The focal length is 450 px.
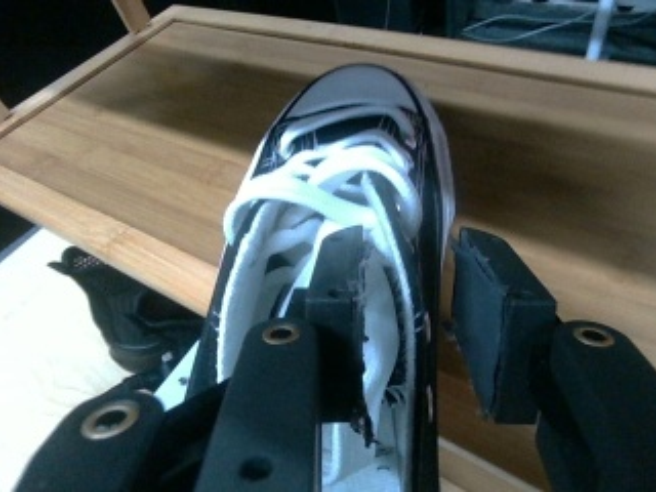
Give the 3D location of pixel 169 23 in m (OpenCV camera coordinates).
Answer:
(-0.136, -0.191, 0.394)

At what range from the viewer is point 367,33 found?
318 mm

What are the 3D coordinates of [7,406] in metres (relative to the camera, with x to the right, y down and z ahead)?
(-0.279, 0.141, 0.411)

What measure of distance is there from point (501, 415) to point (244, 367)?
1.91 inches

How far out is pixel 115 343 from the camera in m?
0.36

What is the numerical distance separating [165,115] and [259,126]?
2.88 inches

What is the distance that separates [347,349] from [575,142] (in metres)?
0.19

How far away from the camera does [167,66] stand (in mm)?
346

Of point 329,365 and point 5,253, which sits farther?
point 5,253

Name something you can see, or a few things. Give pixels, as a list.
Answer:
- sneaker (343, 173)

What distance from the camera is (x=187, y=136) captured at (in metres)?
0.28

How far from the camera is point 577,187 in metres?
0.19

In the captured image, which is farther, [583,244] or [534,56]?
[534,56]

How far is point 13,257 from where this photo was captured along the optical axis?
537 millimetres

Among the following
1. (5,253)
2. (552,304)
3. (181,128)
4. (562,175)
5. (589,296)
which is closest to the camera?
(552,304)

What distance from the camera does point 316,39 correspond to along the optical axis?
1.081 feet

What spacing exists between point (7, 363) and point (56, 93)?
0.861ft

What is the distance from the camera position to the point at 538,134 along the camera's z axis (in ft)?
0.72
